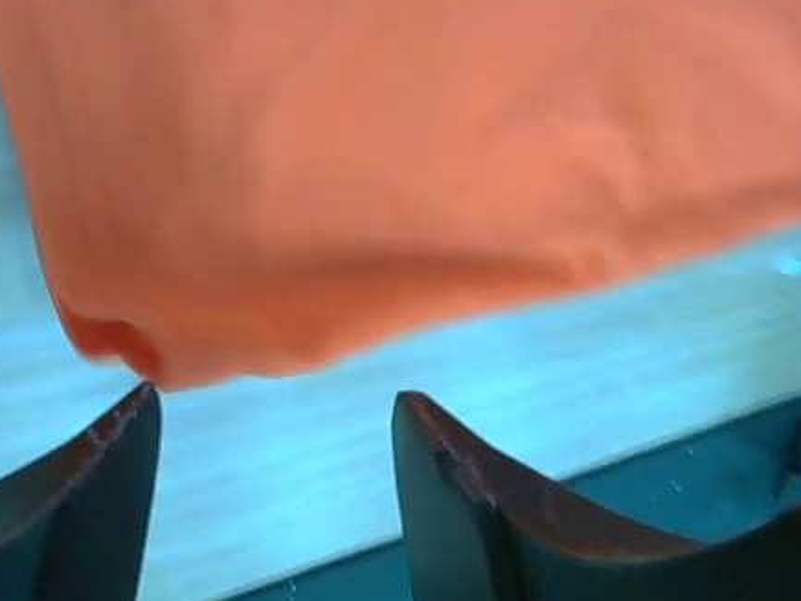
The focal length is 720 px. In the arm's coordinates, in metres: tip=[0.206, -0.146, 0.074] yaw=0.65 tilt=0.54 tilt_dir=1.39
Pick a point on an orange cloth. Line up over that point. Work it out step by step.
Orange cloth: pixel (335, 109)
Going straight down, the gripper lands at: (186, 261)
Gap right in the picture ~ 0.045 m
Gap up in the picture ~ 0.038 m
Picture right, in the arm's axes = (cos(yaw), sin(yaw)) = (cos(0.65), sin(0.65)) = (0.796, 0.605)
Picture up, in the arm's axes = (-sin(yaw), cos(yaw)) = (-0.605, 0.796)
Move = gap right * picture right + gap up * picture up = 0.045 * (0.796, 0.605) + 0.038 * (-0.605, 0.796) = (0.013, 0.057) m
Goal = tip + move = (0.206, -0.146) + (0.013, 0.057) = (0.219, -0.089) m
Distance to move = sqrt(0.013**2 + 0.057**2) = 0.058 m
Lined up already (within 0.02 m)? 0.058 >= 0.02, so no
